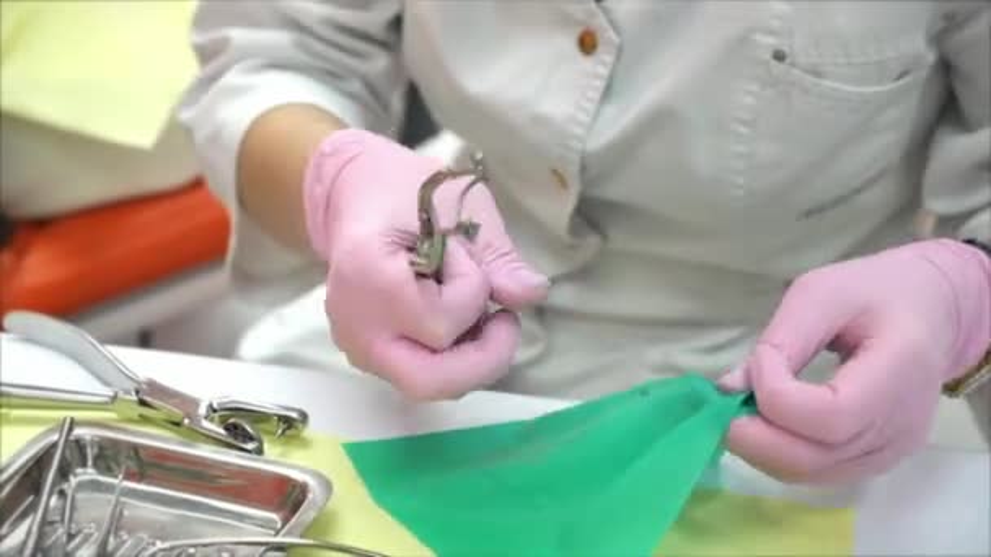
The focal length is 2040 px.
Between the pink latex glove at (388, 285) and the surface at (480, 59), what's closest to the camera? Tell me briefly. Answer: The nearer one is the pink latex glove at (388, 285).
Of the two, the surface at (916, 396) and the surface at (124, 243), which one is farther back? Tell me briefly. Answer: It would be the surface at (124, 243).
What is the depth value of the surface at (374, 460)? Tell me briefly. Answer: 98.0 centimetres from the camera.
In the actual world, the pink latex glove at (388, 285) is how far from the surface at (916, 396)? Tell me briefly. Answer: It comes to 25.1 centimetres.
